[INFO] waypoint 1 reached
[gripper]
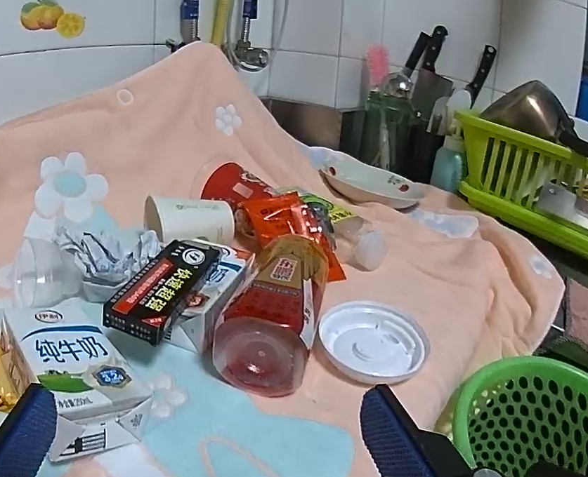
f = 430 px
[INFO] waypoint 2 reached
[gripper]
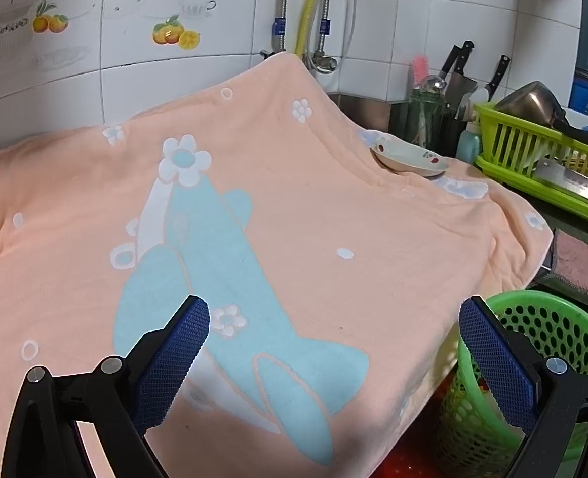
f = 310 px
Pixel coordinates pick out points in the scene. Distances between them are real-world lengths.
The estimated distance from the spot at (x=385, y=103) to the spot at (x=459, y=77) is 11 inches.
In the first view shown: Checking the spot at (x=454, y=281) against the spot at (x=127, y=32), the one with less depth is the spot at (x=454, y=281).
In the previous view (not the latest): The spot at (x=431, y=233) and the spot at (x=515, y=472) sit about 14 inches from each other.
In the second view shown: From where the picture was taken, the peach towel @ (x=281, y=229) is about 17 inches away.
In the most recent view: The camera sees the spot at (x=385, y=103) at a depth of 29 inches.
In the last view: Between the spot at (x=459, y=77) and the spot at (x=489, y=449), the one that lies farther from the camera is the spot at (x=459, y=77).
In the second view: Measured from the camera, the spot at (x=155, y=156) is 19 inches away.
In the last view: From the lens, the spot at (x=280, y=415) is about 8 inches away.
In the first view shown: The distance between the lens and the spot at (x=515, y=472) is 18 inches.
